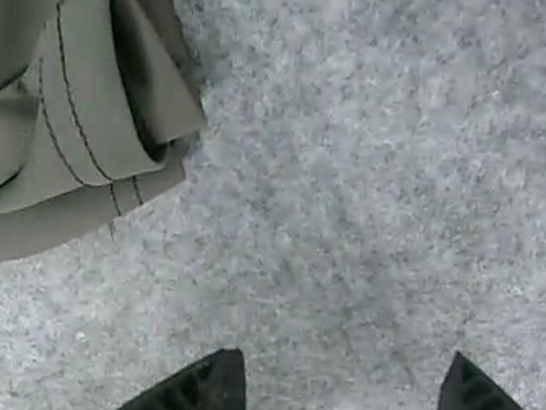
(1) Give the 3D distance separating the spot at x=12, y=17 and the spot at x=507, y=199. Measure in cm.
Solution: Straight line: 13.1 cm.
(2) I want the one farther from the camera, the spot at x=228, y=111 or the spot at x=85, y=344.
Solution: The spot at x=85, y=344 is farther.
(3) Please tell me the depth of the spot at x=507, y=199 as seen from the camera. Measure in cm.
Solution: Depth: 18.5 cm.
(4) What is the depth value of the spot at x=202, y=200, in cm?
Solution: The spot at x=202, y=200 sits about 19.9 cm away.
